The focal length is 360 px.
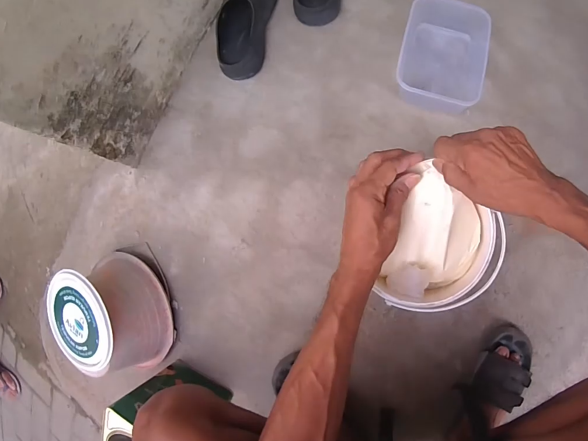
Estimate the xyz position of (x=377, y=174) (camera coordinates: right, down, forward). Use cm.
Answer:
(8.2, -4.7, 35.3)

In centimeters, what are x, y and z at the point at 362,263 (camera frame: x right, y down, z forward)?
(6.8, 4.2, 35.0)

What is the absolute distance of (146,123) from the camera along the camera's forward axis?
65.2cm

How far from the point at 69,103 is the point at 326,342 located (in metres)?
0.484

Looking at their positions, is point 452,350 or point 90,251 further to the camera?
point 90,251

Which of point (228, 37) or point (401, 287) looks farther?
point (228, 37)

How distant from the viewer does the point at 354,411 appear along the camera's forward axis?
58.8cm

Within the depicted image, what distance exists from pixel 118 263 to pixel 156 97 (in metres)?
0.319

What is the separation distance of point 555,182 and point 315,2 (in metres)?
0.528

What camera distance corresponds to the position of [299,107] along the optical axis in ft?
2.040

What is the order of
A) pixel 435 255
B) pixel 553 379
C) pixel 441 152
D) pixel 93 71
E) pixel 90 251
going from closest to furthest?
pixel 441 152 < pixel 435 255 < pixel 93 71 < pixel 553 379 < pixel 90 251

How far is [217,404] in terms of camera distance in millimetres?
320

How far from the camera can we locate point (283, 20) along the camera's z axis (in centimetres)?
63.1

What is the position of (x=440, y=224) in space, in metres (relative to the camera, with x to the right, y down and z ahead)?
(0.164, 0.002, 0.383)

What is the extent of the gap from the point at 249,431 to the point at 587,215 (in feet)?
1.248

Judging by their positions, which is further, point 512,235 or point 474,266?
point 512,235

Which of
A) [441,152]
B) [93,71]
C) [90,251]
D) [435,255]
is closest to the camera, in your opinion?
[441,152]

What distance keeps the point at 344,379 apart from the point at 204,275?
0.413 m

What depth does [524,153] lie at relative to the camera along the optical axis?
0.279 meters

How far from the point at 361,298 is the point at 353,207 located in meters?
0.091

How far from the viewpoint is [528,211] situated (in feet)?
0.864

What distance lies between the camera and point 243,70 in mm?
618

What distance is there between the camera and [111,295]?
557 millimetres
